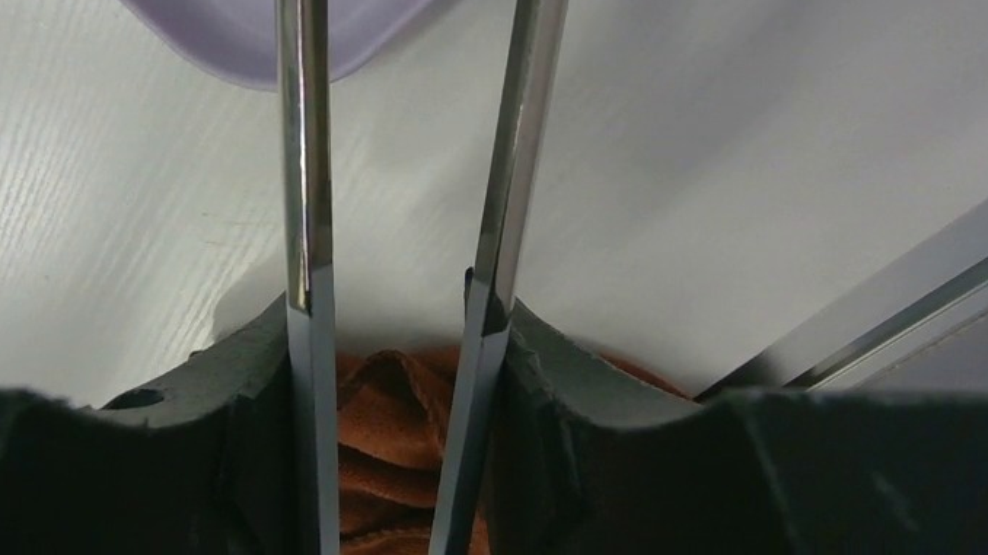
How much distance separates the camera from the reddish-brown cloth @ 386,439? 19.0 cm
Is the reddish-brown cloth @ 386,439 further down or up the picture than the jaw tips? down
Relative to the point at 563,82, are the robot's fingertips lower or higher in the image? lower
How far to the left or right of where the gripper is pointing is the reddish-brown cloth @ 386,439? 0.3 cm left
